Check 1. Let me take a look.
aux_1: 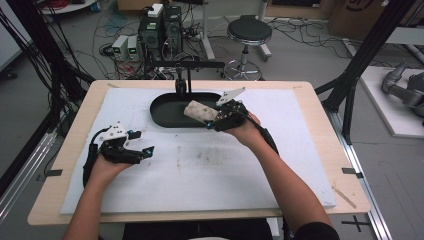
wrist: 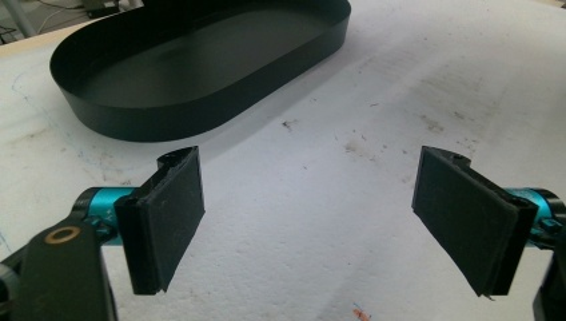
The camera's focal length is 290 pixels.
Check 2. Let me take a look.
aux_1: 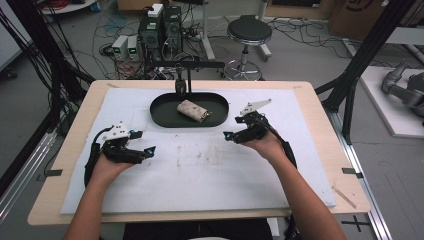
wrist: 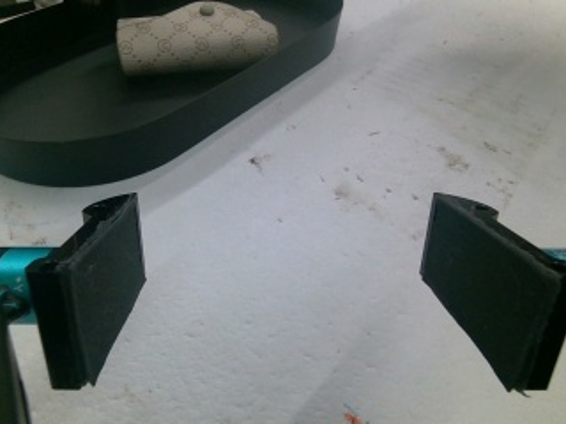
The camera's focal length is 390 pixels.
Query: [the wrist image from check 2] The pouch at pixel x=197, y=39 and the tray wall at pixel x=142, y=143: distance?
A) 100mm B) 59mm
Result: A)
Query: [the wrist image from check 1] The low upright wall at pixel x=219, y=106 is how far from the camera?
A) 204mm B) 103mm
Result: A)
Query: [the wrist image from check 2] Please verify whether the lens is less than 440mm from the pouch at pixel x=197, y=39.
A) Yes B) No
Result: A)
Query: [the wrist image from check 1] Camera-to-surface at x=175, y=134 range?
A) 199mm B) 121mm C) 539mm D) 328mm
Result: A)
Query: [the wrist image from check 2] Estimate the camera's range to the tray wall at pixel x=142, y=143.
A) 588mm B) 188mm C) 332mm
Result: B)
